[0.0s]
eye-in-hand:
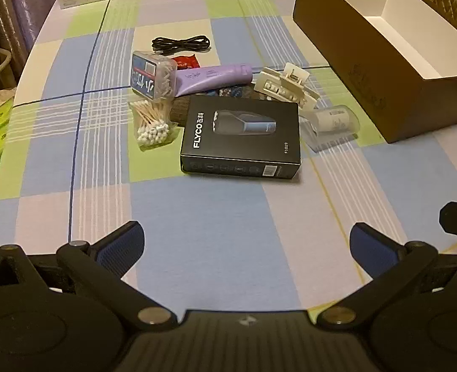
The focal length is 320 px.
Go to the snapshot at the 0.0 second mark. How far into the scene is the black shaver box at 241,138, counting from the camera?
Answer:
About 32 centimetres.
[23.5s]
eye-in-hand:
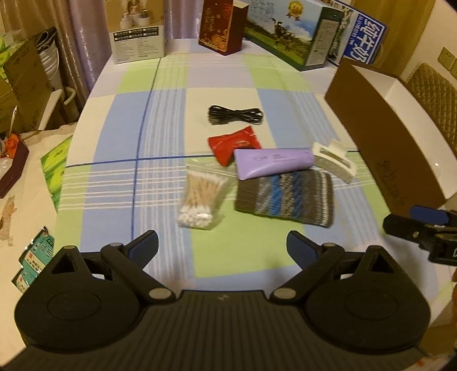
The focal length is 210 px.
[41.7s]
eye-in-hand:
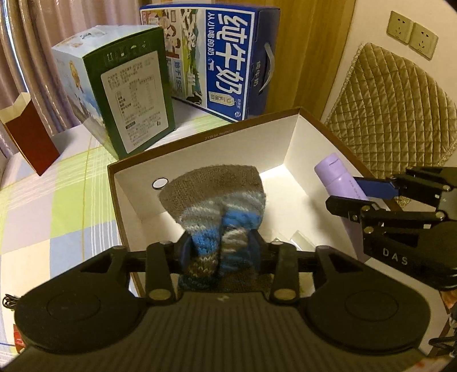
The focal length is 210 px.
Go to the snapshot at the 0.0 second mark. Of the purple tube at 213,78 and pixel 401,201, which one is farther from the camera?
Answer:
The purple tube at 213,78.
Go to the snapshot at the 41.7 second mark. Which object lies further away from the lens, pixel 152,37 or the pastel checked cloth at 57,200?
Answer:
The pastel checked cloth at 57,200.
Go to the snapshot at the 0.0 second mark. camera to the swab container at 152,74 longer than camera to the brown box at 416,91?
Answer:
Yes.
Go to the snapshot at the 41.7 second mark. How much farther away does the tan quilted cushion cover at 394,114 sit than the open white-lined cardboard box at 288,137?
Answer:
About 15 centimetres.
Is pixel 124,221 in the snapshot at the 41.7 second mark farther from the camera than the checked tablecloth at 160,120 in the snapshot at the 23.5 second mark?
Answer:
No.
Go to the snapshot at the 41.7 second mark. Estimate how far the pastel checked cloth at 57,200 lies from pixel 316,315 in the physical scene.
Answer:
About 39 centimetres.
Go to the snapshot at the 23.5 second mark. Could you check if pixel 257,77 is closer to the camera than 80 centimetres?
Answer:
Yes.
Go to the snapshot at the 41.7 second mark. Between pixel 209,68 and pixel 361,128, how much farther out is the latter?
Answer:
About 22 centimetres.
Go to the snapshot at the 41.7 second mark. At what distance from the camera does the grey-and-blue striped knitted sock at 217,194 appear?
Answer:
About 14 centimetres.
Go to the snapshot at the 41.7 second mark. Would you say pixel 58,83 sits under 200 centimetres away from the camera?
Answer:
Yes.
